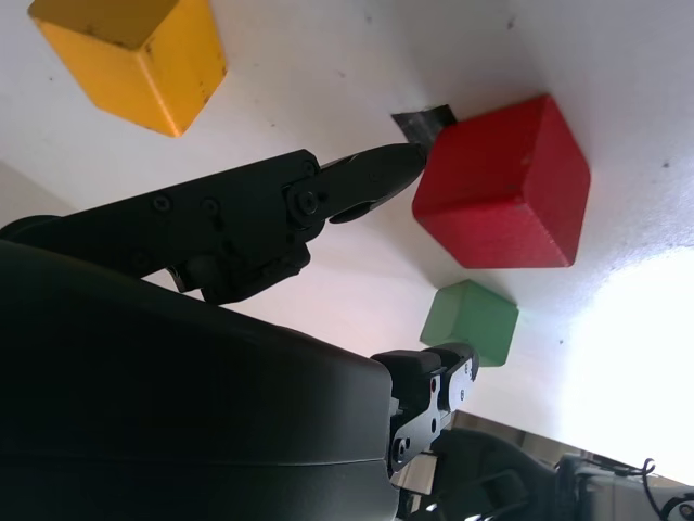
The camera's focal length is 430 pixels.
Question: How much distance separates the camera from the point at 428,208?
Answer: About 0.169 meters

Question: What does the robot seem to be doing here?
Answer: Probably picking up or moving blocks

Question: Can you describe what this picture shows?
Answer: A black robotic gripper reaches over a white surface holding a red block, a green block and a yellow block.

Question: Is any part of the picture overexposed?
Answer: Yes, the right side

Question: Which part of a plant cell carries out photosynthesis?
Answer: The chloroplast

